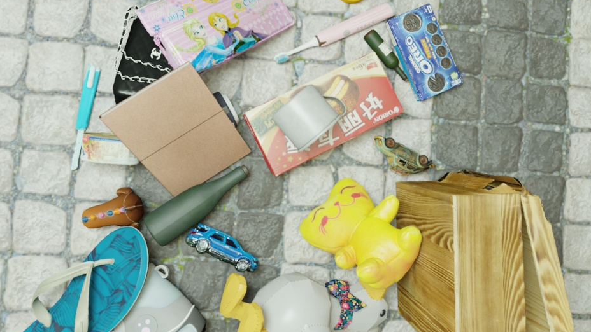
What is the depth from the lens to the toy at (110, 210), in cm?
86.8
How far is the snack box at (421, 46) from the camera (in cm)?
99.7
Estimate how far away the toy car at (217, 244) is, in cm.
91.3
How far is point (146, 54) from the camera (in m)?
0.81
